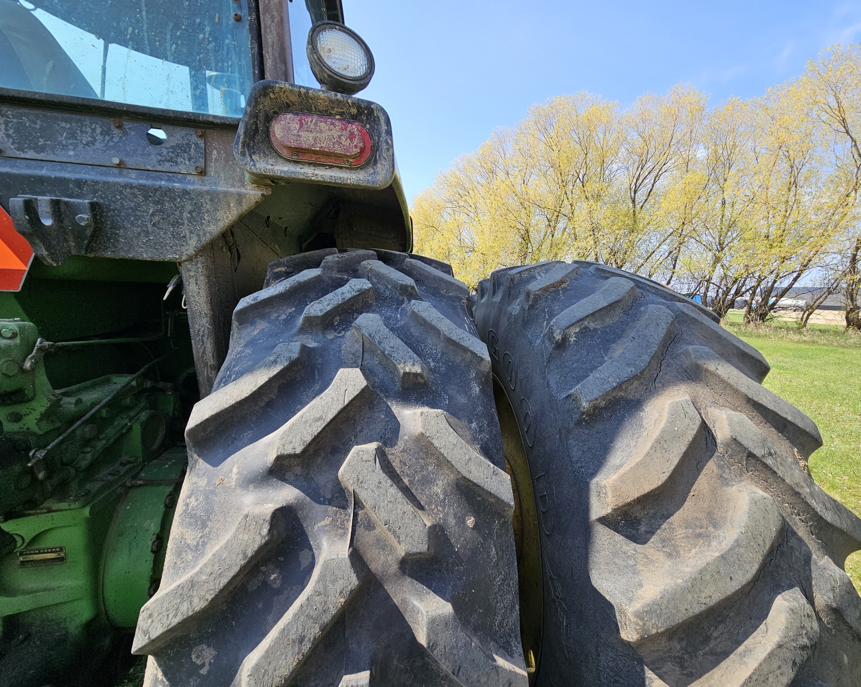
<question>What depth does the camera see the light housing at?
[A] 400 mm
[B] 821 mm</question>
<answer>[B]</answer>
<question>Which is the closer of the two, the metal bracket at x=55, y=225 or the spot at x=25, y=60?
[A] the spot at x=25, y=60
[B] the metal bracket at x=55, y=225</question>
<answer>[B]</answer>
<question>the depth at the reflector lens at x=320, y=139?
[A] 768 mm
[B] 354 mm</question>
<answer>[A]</answer>
